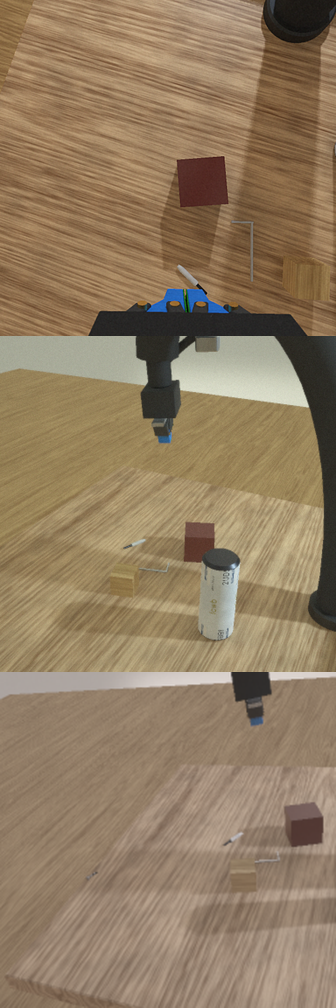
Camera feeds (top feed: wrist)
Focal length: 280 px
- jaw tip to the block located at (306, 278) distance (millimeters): 232
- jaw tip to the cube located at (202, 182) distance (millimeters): 178
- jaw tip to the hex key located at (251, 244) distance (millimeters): 232
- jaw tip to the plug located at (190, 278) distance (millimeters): 217
